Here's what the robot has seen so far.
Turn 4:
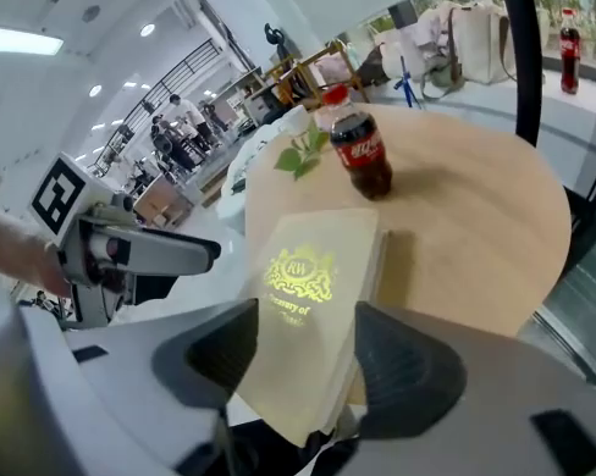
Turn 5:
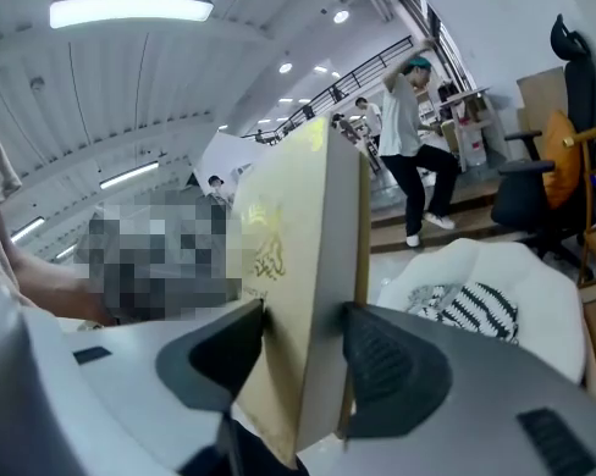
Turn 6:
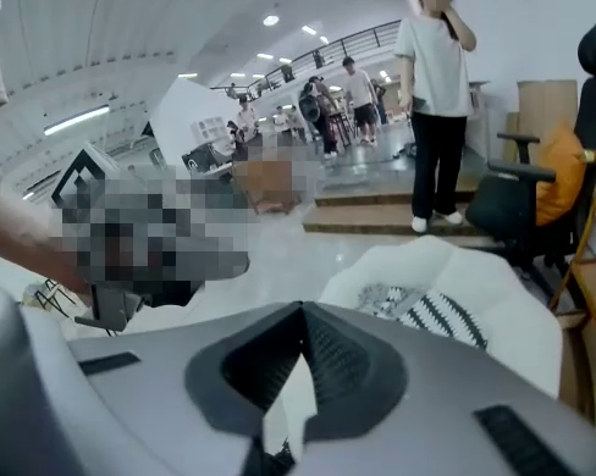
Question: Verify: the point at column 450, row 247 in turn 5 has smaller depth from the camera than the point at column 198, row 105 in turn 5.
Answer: yes

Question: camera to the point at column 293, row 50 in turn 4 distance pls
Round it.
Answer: 113cm

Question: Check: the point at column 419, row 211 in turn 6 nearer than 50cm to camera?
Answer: no

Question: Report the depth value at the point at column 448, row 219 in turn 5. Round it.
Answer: 125cm

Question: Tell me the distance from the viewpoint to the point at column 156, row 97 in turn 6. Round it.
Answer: 262cm

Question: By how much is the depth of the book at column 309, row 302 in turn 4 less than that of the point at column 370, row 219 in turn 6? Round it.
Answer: 127cm

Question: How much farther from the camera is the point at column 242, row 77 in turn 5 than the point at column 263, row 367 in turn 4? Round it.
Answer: 187cm

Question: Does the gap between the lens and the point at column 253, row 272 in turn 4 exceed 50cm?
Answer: no

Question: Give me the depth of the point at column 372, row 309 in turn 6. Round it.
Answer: 66cm

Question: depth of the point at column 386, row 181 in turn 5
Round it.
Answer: 266cm

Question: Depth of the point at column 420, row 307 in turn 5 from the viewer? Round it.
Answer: 72cm

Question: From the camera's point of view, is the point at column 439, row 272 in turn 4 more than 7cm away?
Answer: yes

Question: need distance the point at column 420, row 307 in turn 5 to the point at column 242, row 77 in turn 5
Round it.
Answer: 326cm

